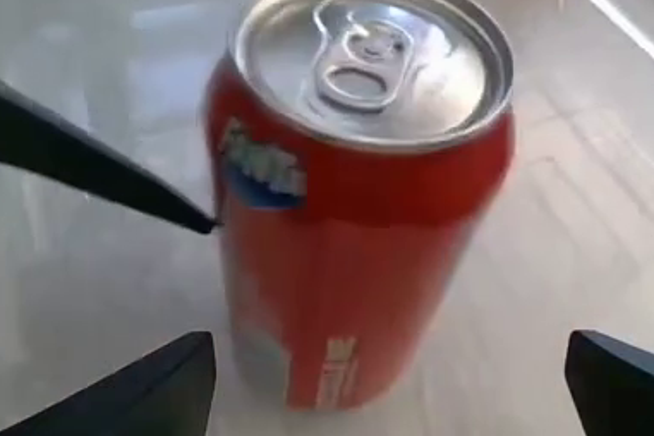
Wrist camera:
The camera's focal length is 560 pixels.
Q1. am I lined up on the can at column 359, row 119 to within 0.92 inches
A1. No

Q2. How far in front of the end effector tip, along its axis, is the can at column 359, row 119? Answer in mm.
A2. 11

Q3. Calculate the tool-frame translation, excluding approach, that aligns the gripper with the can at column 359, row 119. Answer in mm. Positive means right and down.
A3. (-8, -43)

